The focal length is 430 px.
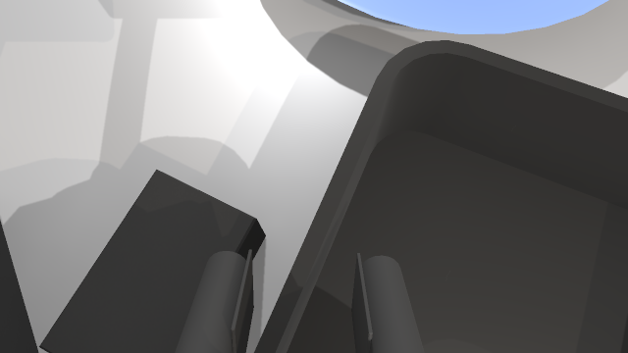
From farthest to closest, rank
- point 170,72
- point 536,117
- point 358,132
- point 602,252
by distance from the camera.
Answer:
point 170,72 > point 602,252 > point 536,117 > point 358,132

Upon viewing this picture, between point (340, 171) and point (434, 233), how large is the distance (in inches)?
2.80

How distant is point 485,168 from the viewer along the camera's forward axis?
18.8cm

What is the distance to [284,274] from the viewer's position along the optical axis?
0.177 metres

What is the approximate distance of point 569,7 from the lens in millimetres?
194

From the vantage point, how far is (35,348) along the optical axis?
166 mm

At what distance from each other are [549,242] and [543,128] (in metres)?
0.051

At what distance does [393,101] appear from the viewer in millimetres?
161

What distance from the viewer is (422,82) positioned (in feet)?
0.515

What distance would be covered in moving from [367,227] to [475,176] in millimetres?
53

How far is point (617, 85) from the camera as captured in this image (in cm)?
20.5

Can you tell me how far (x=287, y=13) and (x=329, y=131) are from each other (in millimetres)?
70

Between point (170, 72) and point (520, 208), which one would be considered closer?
point (520, 208)

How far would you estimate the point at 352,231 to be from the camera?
17.9 cm

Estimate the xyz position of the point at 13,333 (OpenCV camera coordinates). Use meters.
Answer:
(-0.110, 0.057, 0.158)

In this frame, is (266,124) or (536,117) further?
(266,124)

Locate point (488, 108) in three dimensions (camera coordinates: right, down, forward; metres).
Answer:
(0.064, -0.025, 0.159)
